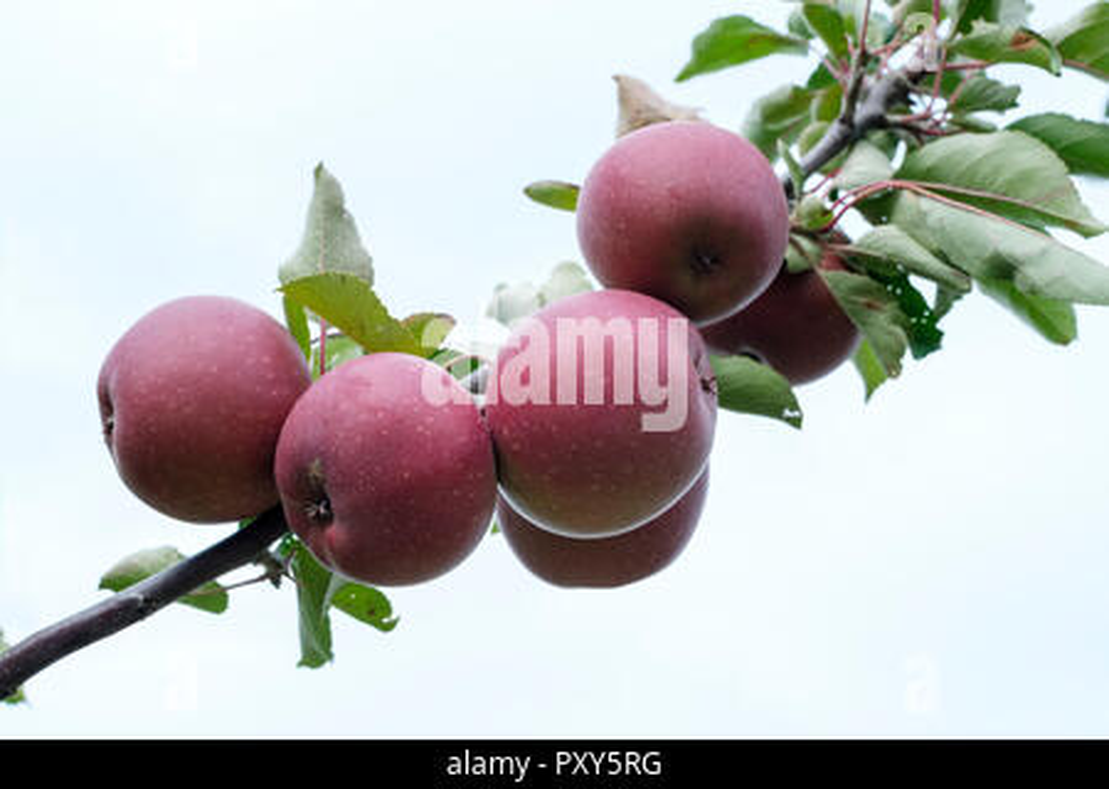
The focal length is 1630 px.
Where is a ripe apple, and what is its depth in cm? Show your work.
Pixel: (602, 412)
Endpoints: (553, 531), (649, 297)
Apparent size = sqrt((649 - 553)^2 + (531 - 297)^2) = 253 px
Real size: about 7.9 cm
Distance from the camera = focal length * real size / apparent size = 1630 * 7.9 / 253 = 50.9 cm
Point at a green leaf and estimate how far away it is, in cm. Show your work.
Pixel: (353, 311)
Endpoints: (294, 279), (420, 351)
Apparent size = sqrt((420 - 294)^2 + (351 - 279)^2) = 145 px
Real size: about 4.6 cm
Distance from the camera = focal length * real size / apparent size = 1630 * 4.6 / 145 = 51.7 cm
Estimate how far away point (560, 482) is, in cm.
50.7
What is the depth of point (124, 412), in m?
0.520
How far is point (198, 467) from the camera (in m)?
0.512
